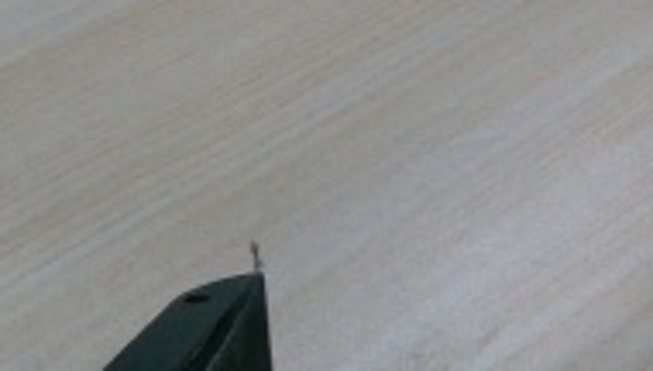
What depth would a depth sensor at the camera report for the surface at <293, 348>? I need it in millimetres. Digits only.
129
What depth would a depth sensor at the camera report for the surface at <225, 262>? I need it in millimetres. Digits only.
140
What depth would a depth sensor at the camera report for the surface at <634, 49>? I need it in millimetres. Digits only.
160
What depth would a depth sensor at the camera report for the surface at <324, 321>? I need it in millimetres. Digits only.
131
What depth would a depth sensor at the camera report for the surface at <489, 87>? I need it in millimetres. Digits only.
157
